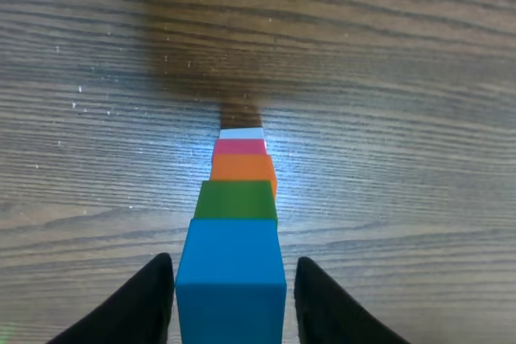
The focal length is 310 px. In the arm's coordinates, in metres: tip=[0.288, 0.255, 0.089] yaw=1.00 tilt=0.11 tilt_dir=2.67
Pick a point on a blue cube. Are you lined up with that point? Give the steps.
Blue cube: pixel (230, 276)
Where the gripper would land: (233, 271)
Error right in the picture ≈ 0.000 m
Error up in the picture ≈ 0.015 m
Picture right, in the arm's axes = (cos(yaw), sin(yaw)) = (cos(1.00), sin(1.00)) = (0.540, 0.841)
Picture up, in the arm's axes = (-sin(yaw), cos(yaw)) = (-0.841, 0.540)
Move = error right × picture right + error up × picture up = 0.000 × (0.540, 0.841) + 0.015 × (-0.841, 0.540) = (-0.013, 0.008) m
Goal = tip + move = (0.288, 0.255) + (-0.013, 0.008) = (0.275, 0.263) m
Length of the move = √((-0.013)² + 0.008²) = 0.015 m
Lined up (within 0.02 m)? 0.015 < 0.02, so yes
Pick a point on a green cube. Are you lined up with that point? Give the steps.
Green cube: pixel (230, 200)
Where the gripper would land: (233, 271)
Error right in the picture ≈ -0.001 m
Error up in the picture ≈ 0.021 m
Picture right, in the arm's axes = (cos(yaw), sin(yaw)) = (cos(1.00), sin(1.00)) = (0.540, 0.841)
Picture up, in the arm's axes = (-sin(yaw), cos(yaw)) = (-0.841, 0.540)
Move = error right × picture right + error up × picture up = -0.001 × (0.540, 0.841) + 0.021 × (-0.841, 0.540) = (-0.018, 0.010) m
Goal = tip + move = (0.288, 0.255) + (-0.018, 0.010) = (0.270, 0.265) m
Length of the move = √((-0.018)² + 0.010²) = 0.021 m
Lined up (within 0.02 m)? 0.021 ≥ 0.02, so no
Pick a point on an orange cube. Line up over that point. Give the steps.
Orange cube: pixel (235, 166)
Where the gripper would land: (233, 271)
Error right in the picture ≈ 0.000 m
Error up in the picture ≈ 0.022 m
Picture right, in the arm's axes = (cos(yaw), sin(yaw)) = (cos(1.00), sin(1.00)) = (0.540, 0.841)
Picture up, in the arm's axes = (-sin(yaw), cos(yaw)) = (-0.841, 0.540)
Move = error right × picture right + error up × picture up = 0.000 × (0.540, 0.841) + 0.022 × (-0.841, 0.540) = (-0.019, 0.012) m
Goal = tip + move = (0.288, 0.255) + (-0.019, 0.012) = (0.269, 0.267) m
Length of the move = √((-0.019)² + 0.012²) = 0.022 m
Already lined up (within 0.02 m)? 0.022 ≥ 0.02, so no
